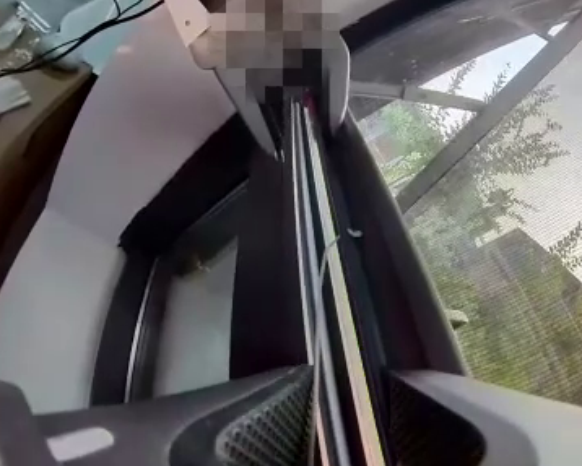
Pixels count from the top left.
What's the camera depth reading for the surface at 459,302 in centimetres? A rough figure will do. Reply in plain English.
The camera is separated from the surface at 459,302 by 39 centimetres.
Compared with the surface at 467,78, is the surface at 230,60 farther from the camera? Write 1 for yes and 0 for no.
0
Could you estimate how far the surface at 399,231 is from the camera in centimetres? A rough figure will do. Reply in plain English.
From the lens, the surface at 399,231 is about 12 centimetres away.
